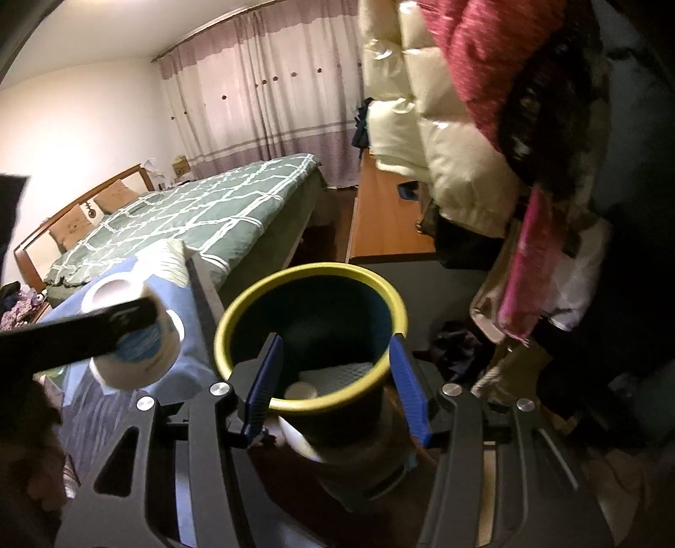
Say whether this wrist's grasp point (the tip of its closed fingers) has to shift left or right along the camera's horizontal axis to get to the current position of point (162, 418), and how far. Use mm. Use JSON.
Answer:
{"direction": "left", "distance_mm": 55}

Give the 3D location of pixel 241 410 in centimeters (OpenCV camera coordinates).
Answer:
(-2.8, 4.1, 6.8)

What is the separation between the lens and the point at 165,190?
2385 mm

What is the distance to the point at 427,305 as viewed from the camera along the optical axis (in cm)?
69.0

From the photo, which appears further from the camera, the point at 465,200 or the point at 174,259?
the point at 174,259

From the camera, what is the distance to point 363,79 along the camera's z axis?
86.67 inches

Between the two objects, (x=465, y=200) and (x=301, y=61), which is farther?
(x=301, y=61)

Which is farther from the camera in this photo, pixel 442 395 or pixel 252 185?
pixel 252 185

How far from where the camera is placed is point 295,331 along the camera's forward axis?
432mm

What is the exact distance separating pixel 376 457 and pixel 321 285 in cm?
35.4

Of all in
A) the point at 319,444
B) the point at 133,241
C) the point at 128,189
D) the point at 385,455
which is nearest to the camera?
the point at 319,444

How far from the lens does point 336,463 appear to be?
37.7cm

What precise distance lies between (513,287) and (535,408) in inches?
7.49

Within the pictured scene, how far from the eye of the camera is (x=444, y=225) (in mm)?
390

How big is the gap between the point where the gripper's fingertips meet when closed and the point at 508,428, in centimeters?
9.1

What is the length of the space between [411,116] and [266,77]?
3003 mm

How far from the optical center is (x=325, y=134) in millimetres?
2575

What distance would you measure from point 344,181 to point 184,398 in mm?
2930

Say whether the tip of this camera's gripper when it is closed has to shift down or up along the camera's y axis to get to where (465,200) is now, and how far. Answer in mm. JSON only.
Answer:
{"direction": "up", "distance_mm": 116}

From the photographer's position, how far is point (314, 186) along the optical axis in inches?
76.64

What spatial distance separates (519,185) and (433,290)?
18.84 inches

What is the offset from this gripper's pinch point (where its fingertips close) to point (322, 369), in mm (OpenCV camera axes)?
(-24, 139, 336)

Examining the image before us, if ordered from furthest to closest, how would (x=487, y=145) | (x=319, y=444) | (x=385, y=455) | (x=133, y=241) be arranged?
(x=133, y=241) → (x=385, y=455) → (x=319, y=444) → (x=487, y=145)

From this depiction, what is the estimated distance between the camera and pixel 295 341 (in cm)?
44.0

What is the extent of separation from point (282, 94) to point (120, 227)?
86.52 inches

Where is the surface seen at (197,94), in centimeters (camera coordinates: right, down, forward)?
(-176.0, -231.7, 235.6)

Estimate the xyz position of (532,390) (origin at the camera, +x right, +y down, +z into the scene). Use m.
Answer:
(0.303, 0.175, 0.281)
